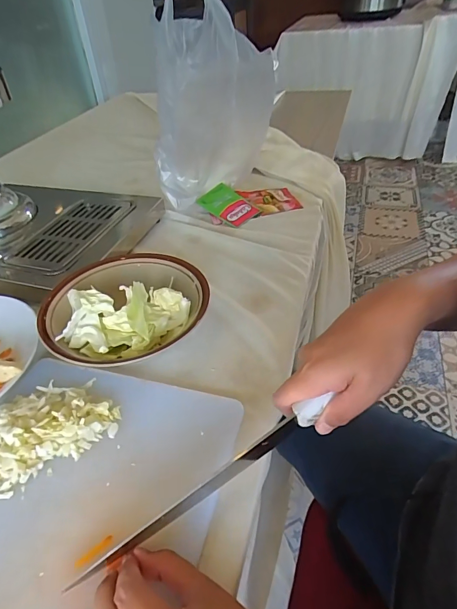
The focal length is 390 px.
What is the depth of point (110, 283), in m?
0.398
